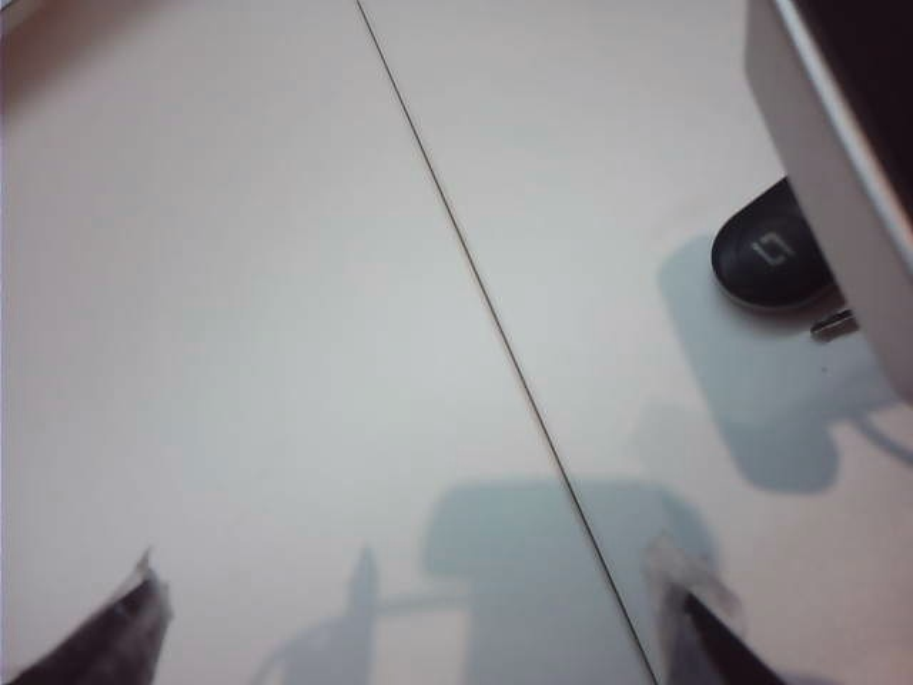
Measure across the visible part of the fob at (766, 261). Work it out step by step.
Physical size ≈ 3.3 cm
Edges: (742, 209), (788, 307)
Size in the image = √((788 − 742)² + (307 − 209)²) = 108 px
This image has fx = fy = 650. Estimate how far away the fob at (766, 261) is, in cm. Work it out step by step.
Depth = focal length × physical size ÷ size in the image = 650 × 3.3 ÷ 108 = 19.9 cm
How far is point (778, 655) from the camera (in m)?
0.169
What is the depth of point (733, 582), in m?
0.178
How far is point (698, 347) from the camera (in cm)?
20.3
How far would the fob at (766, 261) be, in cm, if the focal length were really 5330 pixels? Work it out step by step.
Depth = focal length × physical size ÷ size in the image = 5330 × 3.3 ÷ 108 = 162.9 cm
